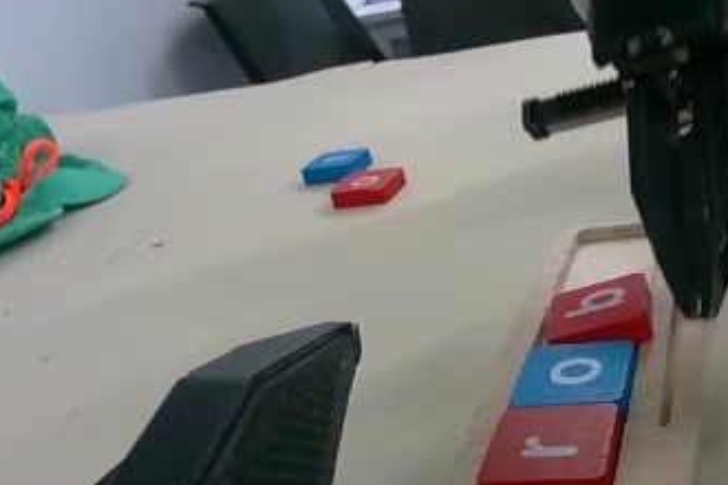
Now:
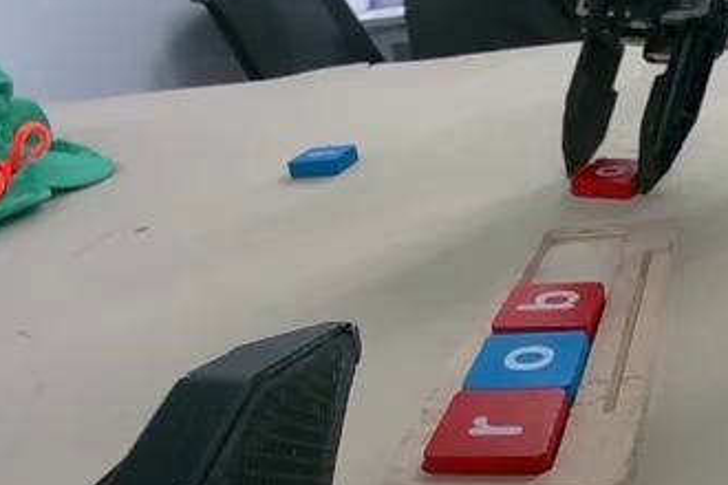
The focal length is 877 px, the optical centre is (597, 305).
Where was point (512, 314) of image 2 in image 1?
[552, 323]
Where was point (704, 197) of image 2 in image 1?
out of view
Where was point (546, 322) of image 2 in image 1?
[592, 327]
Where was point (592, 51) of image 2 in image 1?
[611, 44]
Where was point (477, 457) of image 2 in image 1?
[532, 480]
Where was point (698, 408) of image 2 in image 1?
out of view
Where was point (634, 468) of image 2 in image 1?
out of view
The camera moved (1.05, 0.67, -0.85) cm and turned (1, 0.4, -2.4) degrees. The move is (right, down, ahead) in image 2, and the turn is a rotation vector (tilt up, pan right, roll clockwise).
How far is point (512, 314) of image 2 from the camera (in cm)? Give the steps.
In image 1: (552, 323)
Lens distortion: small
Corrected for the turn = (552, 323) rotated by (-1, -0.4, 2.4) degrees = (545, 336)
Disparity in x = 545 − 512 = 33 px
Pixels from centre = 545 − 597 = -52 px
Depth = (focal length × move right − pixels from centre × move ahead) ÷ disparity = (877 × 1.05 − (-52) × (-0.85)) ÷ 33 = (920.85 − 44.2) ÷ 33 = 876.65 ÷ 33 = 26.6 cm
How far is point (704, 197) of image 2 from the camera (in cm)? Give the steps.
In image 1: out of view, so can't triangulate
Estimated depth ≈ 37.7 cm
